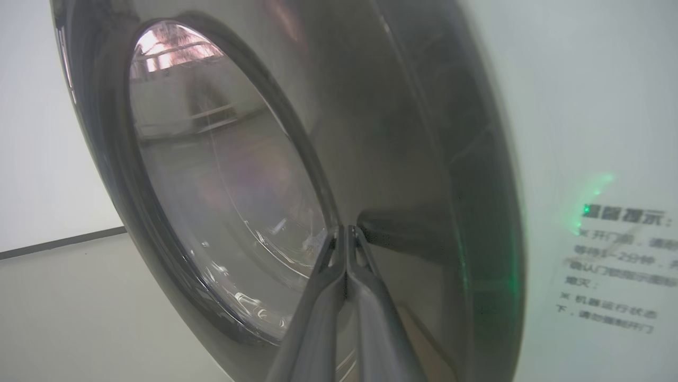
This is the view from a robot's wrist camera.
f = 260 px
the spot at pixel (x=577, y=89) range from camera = 5.6cm.
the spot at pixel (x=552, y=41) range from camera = 5.7cm.
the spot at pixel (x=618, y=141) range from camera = 5.6cm.
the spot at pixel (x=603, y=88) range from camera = 5.5cm.
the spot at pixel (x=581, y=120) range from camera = 5.7cm.
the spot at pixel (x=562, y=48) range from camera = 5.7cm.
